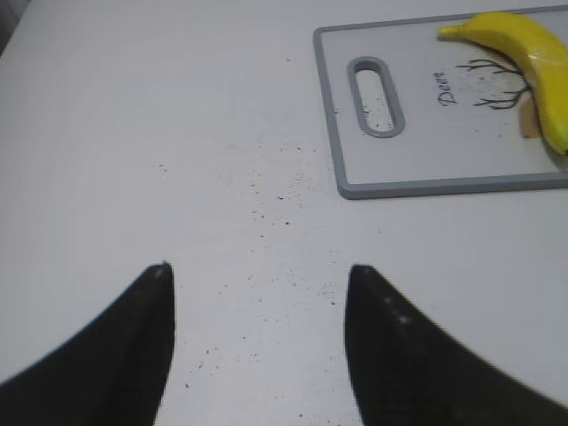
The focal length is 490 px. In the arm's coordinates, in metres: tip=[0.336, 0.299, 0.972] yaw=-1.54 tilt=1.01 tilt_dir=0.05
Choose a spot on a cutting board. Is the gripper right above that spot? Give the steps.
Cutting board: at (438, 130)
Where the gripper would land: below the image
Offset right in the image: about 0.152 m
Offset up in the image: about 0.241 m
Image right, in the arm's axes = (cos(yaw), sin(yaw)) = (cos(-1.54), sin(-1.54)) = (0.031, -1.000)
Image up, in the arm's axes = (-sin(yaw), cos(yaw)) = (1.000, 0.031)
Move = offset right * image right + offset up * image up = 0.152 * (0.031, -1.000) + 0.241 * (1.000, 0.031) = (0.246, -0.145) m
Goal = tip + move = (0.336, 0.299) + (0.246, -0.145) = (0.582, 0.154) m
Distance to move = sqrt(0.246^2 + (-0.145)^2) = 0.286 m
Lined up (within 0.02 m)? 0.286 >= 0.02, so no
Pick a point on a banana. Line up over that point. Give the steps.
Banana: at (515, 35)
Where the gripper would land: below the image
Offset right in the image: about 0.231 m
Offset up in the image: about 0.327 m
Image right, in the arm's axes = (cos(yaw), sin(yaw)) = (cos(-1.54), sin(-1.54)) = (0.031, -1.000)
Image up, in the arm's axes = (-sin(yaw), cos(yaw)) = (1.000, 0.031)
Move = offset right * image right + offset up * image up = 0.231 * (0.031, -1.000) + 0.327 * (1.000, 0.031) = (0.334, -0.221) m
Goal = tip + move = (0.336, 0.299) + (0.334, -0.221) = (0.670, 0.078) m
Distance to move = sqrt(0.334^2 + (-0.221)^2) = 0.400 m
Lined up already (within 0.02 m)? 0.400 >= 0.02, so no
